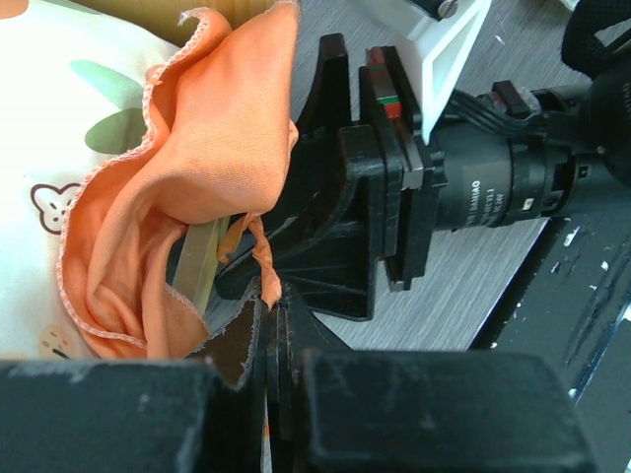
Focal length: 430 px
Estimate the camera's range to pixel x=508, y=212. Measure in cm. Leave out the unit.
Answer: 18.3
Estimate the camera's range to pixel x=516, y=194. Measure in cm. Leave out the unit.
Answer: 17.7
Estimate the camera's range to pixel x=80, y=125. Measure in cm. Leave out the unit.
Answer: 13.4
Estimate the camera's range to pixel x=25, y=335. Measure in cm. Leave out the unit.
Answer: 11.5
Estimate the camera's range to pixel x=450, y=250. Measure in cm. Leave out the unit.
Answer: 27.9
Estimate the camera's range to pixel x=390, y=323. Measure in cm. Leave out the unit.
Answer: 26.5
